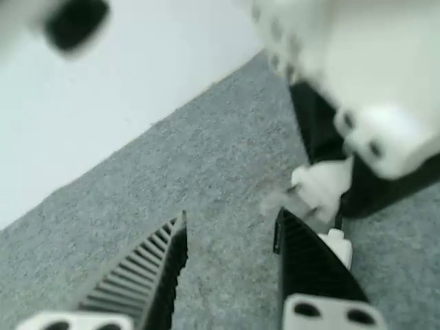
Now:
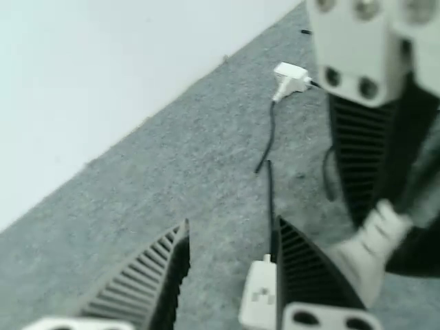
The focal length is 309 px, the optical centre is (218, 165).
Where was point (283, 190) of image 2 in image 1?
hidden
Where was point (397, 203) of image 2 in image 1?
moved
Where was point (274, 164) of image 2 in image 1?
hidden
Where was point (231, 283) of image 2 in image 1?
hidden
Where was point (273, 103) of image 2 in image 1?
hidden
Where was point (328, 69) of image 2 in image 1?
on the gripper
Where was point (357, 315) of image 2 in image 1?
on the gripper
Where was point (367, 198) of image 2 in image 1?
on the gripper
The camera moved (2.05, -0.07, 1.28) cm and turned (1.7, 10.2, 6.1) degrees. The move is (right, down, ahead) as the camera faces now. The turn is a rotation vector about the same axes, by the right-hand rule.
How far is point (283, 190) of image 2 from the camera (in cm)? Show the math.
In image 1: hidden, so can't triangulate
Depth by eye ≈ 29.4 cm
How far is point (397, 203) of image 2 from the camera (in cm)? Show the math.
In image 1: it moved, so can't triangulate
Depth by eye ≈ 9.7 cm
